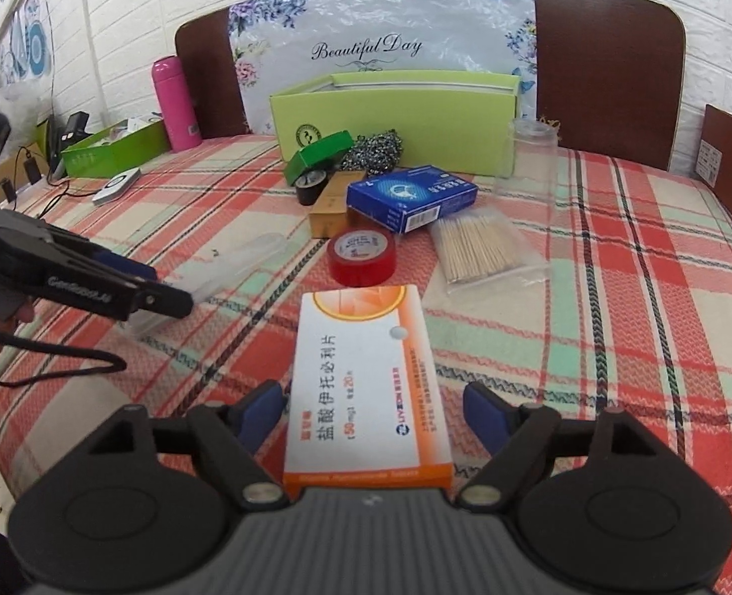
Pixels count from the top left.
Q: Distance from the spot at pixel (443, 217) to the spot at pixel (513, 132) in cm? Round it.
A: 9
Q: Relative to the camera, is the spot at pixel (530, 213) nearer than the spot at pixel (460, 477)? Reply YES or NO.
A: NO.
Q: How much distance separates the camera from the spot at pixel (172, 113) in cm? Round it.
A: 57
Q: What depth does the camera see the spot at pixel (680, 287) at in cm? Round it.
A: 21
